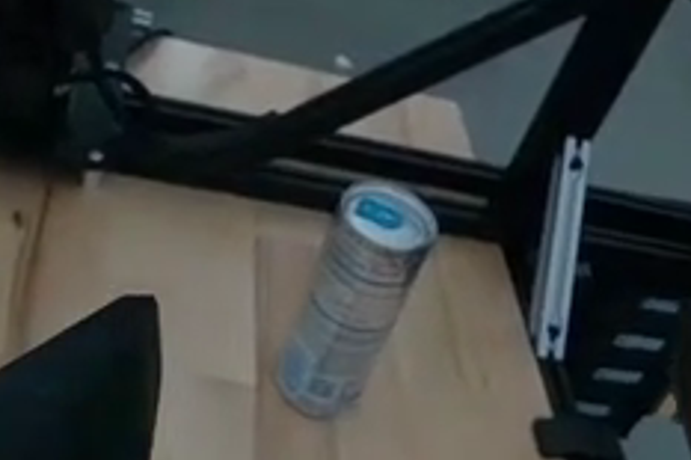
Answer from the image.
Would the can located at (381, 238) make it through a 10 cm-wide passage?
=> Yes.
